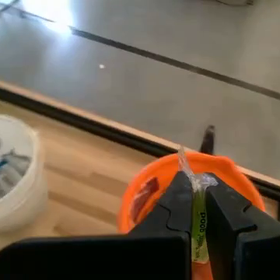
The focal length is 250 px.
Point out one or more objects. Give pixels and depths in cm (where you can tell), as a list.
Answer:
- orange cup (148,190): 32.8 cm
- candy (198,222)

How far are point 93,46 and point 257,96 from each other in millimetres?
1330

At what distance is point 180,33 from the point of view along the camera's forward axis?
2.203 metres

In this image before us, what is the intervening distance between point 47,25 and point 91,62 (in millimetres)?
601

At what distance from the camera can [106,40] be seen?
2111 millimetres

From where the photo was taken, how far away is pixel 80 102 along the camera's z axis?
172.2cm

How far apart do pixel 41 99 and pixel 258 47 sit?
216.6cm

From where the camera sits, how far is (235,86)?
1.838 m

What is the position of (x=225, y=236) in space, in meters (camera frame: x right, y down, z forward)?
(0.023, 0.026, 0.064)

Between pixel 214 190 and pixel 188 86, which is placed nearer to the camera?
pixel 214 190

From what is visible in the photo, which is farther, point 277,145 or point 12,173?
point 277,145

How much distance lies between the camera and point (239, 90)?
1804 millimetres

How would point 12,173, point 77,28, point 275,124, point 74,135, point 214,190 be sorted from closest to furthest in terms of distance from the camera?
point 214,190
point 12,173
point 74,135
point 275,124
point 77,28

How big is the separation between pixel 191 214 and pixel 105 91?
1764mm

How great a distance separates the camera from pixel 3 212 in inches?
12.73

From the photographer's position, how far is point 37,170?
0.344 meters

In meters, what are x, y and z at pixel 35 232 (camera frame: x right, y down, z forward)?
(-0.154, 0.138, 0.402)

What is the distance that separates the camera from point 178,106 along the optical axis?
1.709 meters
